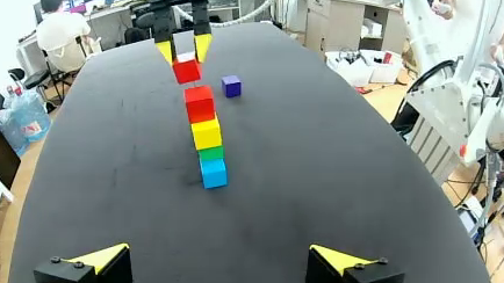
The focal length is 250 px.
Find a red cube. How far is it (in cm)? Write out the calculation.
Position in the image: (200, 101)
Endpoints: (186, 106), (214, 101)
Apparent span = √((214 - 186)² + (106 - 101)²) = 28 px
True span ≈ 3.2 cm
Distance from the camera = focal length × true span / apparent span = 250 × 3.2 / 28 = 28.6 cm
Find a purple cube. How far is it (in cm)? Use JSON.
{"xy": [231, 84], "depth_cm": 44.8}
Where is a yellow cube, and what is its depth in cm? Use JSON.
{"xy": [208, 137], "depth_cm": 27.7}
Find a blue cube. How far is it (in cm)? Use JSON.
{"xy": [213, 168], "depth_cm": 30.8}
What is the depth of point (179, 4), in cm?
28.0
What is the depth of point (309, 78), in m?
0.51
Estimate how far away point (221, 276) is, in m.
0.24
